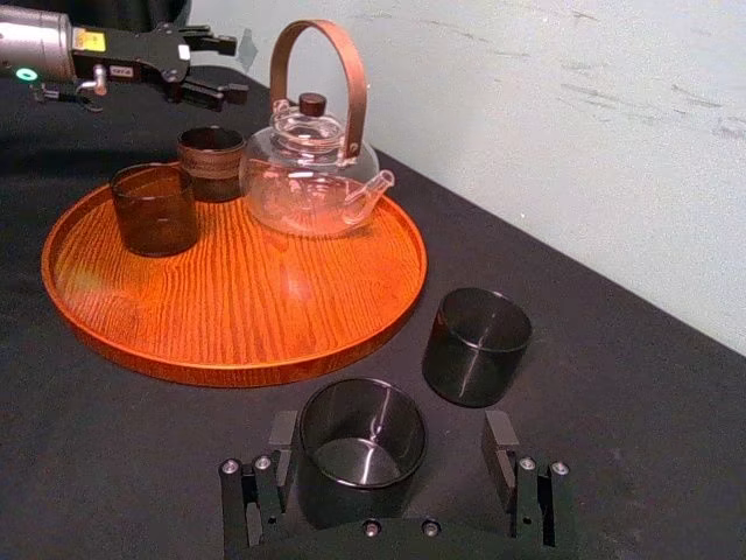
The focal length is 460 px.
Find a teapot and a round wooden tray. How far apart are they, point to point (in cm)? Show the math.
Teapot: pixel (311, 181), depth ≈ 42.2 cm
Round wooden tray: pixel (260, 306), depth ≈ 36.9 cm
Gap across the image ≈ 11.7 cm
Depth gap = 42.2 − 36.9 = 5.3 cm
Straight-line distance = √(gap across the image² + depth gap²) = √(11.7² + 5.3²) = 12.8 cm
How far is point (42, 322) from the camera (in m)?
0.329
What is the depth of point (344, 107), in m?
0.717
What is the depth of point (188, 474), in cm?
25.6
